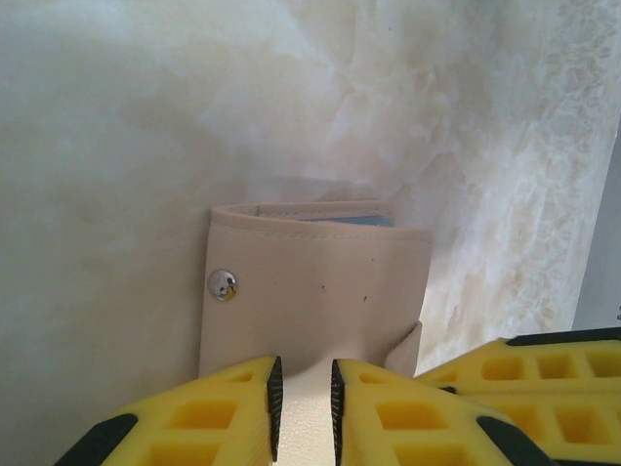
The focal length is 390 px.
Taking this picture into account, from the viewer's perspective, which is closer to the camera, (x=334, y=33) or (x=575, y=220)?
(x=334, y=33)

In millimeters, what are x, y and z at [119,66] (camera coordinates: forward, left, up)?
(69, 35, 30)

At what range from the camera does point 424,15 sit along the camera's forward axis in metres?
0.132

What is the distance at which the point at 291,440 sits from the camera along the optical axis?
0.103 meters

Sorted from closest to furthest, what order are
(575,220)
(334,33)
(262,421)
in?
(262,421)
(334,33)
(575,220)

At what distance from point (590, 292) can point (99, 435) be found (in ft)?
1.965

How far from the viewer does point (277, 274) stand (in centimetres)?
8.8

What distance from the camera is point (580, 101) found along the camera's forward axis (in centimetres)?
30.0

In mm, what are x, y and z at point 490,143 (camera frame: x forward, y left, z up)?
(193, -90, 45)

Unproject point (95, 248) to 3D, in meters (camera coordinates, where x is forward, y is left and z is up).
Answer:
(0.072, 0.041, -0.003)

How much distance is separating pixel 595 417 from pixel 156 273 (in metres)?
0.097

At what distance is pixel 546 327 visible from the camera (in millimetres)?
374

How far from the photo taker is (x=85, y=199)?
6.9 centimetres

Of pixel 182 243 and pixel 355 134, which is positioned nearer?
pixel 182 243

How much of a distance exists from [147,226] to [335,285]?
0.153 ft

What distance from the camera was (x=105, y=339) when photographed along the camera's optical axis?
7.7 centimetres

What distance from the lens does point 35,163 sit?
63 millimetres

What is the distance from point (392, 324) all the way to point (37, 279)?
9.3 cm

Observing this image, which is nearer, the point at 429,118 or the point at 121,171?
the point at 121,171

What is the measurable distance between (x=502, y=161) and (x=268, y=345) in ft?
0.581

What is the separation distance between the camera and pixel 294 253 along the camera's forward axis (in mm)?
88

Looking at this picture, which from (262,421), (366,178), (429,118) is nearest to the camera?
(262,421)
